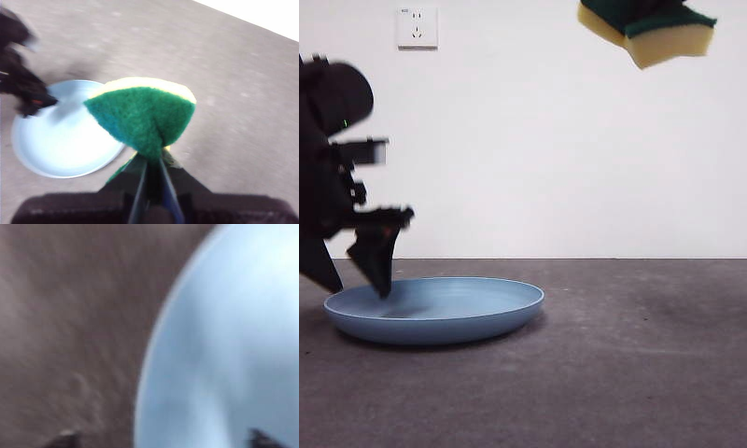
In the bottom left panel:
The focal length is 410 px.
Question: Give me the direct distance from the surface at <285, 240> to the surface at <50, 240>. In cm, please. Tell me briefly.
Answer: roughly 9.5 cm

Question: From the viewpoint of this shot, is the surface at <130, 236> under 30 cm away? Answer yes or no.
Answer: yes

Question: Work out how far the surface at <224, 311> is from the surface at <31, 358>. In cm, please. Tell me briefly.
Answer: approx 7.9 cm

